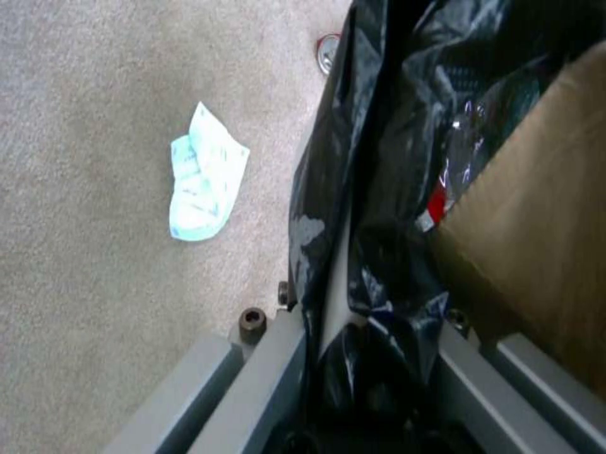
depth of the pale crumpled tissue near (x=206, y=176)
I need it in inches. Digits only.
15
depth of the point at (x=163, y=210)
I need it in inches. Digits only.
14
depth of the point at (x=132, y=192)
I need it in inches. Digits only.
13
depth of the point at (x=112, y=128)
I need it in inches. Digits only.
13
